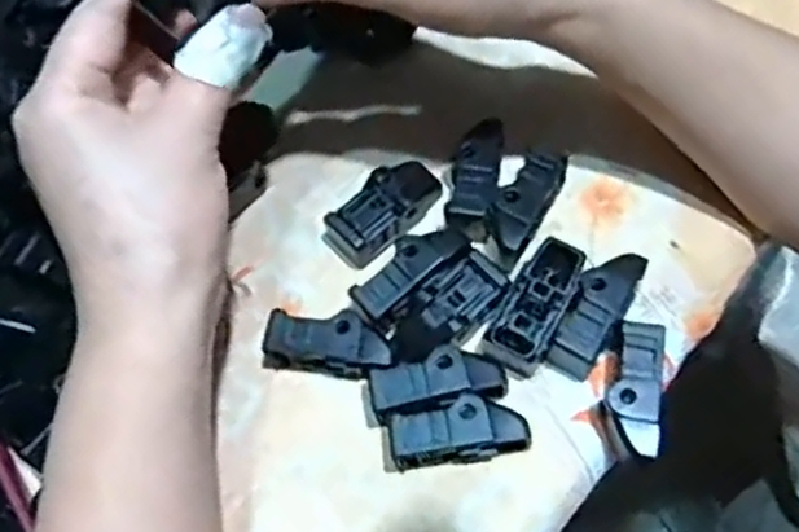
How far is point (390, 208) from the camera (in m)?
0.348
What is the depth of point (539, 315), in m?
0.325
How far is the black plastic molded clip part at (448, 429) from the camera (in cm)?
31.2
